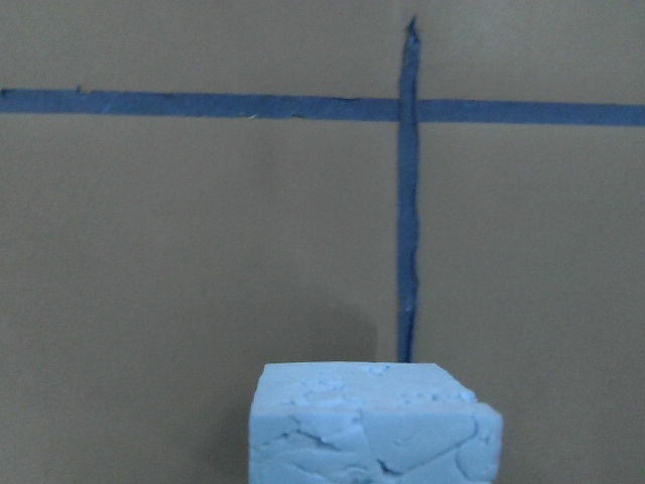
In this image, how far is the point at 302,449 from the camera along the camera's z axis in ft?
0.42

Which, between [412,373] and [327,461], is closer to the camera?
[327,461]

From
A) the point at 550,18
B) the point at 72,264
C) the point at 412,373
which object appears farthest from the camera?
the point at 550,18

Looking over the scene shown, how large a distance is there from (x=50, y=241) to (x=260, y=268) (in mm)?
85

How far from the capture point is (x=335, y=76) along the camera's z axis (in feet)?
0.66

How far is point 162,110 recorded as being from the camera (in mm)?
196

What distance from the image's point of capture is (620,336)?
0.690 ft

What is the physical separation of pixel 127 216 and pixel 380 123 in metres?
0.11

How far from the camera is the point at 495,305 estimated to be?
0.20m

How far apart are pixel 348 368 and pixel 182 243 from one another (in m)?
0.09

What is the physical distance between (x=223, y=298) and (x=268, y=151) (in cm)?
6.4

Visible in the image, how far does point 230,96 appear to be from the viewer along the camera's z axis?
0.649ft

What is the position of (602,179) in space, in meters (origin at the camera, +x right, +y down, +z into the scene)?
(0.126, -0.029, 0.210)

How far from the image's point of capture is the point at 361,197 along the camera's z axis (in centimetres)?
20.0

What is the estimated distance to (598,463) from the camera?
0.21 meters

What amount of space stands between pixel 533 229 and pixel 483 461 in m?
0.11

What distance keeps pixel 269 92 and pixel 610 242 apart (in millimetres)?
164

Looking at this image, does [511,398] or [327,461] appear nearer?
[327,461]

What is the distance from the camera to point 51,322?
18.7cm

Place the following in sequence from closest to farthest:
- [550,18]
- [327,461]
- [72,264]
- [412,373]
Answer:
[327,461] < [412,373] < [72,264] < [550,18]

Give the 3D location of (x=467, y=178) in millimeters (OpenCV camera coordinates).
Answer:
(63, -29, 204)

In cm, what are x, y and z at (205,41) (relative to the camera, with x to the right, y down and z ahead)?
(-5.0, -8.6, 19.8)
